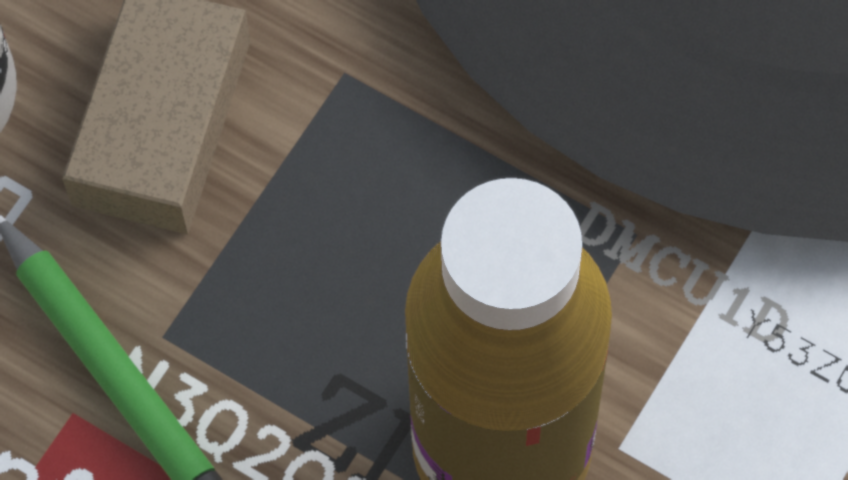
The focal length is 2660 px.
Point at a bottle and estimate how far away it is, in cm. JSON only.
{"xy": [507, 340], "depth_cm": 58.1}
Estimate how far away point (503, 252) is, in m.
0.57
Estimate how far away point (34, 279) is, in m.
0.71
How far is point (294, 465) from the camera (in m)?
0.70
